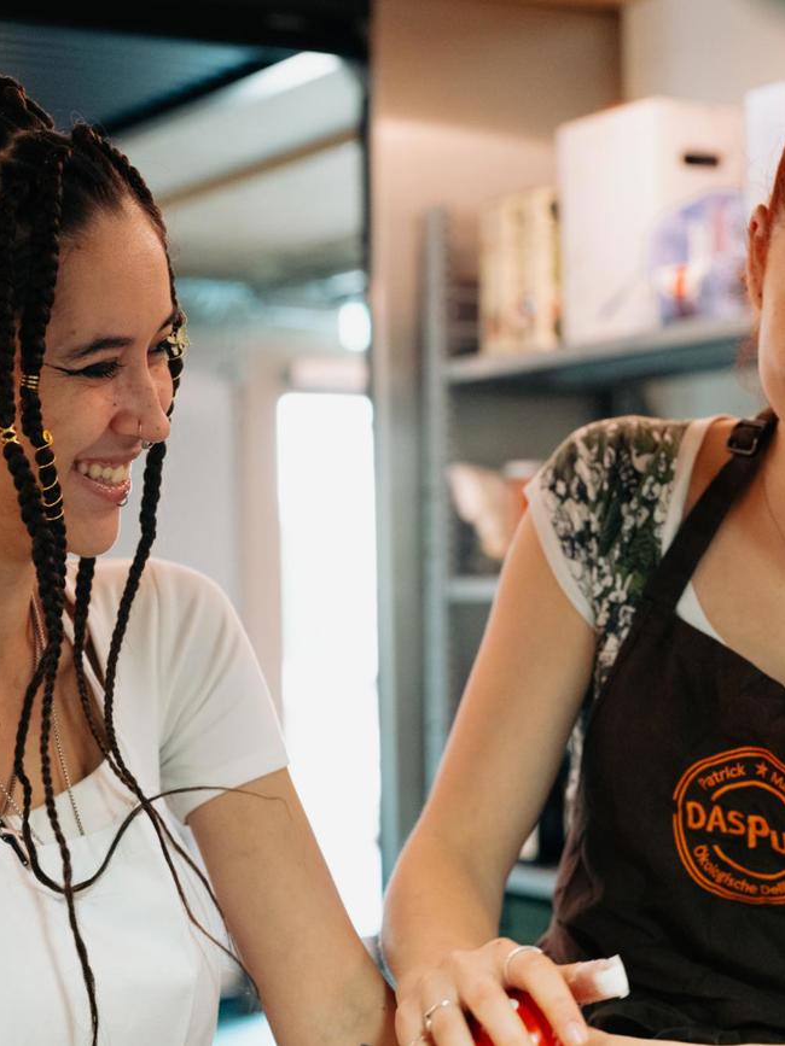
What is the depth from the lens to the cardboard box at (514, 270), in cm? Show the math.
Opposite edges: (519, 192), (522, 353)
Real span parallel to the image plane ≈ 28.1 cm
Span in pixels = √((522 − 519)² + (353 − 192)²) = 161 px
Focal length ≈ 1670 px
Distance = focal length × real span ÷ span in pixels = 1670 × 28.1 ÷ 161 = 291.5 cm
